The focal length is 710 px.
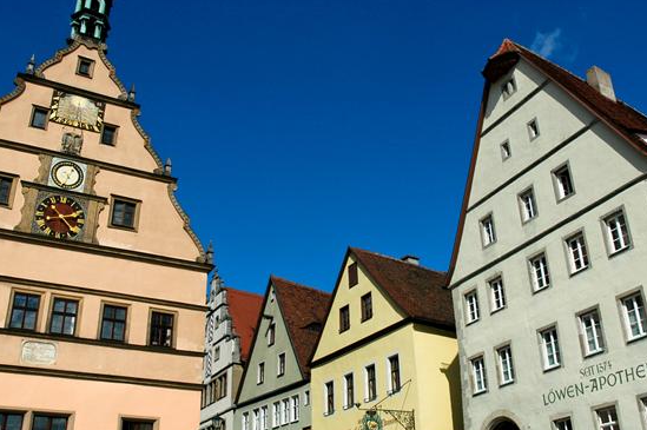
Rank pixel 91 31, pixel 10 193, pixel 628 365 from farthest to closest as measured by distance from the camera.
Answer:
pixel 91 31 → pixel 10 193 → pixel 628 365

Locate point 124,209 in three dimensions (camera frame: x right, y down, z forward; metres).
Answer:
(-6.60, -0.20, 23.82)

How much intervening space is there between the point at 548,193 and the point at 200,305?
12.0 m

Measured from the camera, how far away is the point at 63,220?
73.6 feet

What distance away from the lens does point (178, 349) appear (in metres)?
22.7

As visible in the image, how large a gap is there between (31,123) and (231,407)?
70.8 ft

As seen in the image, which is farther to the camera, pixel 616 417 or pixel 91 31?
pixel 91 31

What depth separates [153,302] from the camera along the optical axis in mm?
22901

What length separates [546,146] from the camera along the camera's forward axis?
2323cm

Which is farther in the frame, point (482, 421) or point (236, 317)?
point (236, 317)

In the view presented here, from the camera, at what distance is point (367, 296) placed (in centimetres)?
3087

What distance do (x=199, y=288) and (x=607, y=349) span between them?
42.6ft

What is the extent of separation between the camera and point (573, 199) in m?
21.6

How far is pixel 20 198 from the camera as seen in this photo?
2210 centimetres

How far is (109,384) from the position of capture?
21.2 metres

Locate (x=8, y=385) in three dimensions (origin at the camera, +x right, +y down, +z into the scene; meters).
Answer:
(-8.65, 4.71, 19.92)

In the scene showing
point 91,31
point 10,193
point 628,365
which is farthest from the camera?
point 91,31

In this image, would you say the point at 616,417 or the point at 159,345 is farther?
the point at 159,345

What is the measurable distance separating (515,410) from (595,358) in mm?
3654

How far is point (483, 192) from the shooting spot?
84.4 ft

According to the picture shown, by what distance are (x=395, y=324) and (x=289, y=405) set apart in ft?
31.1

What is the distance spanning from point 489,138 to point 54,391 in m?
16.9

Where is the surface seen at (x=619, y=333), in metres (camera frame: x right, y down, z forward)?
(8.06, 3.25, 18.82)
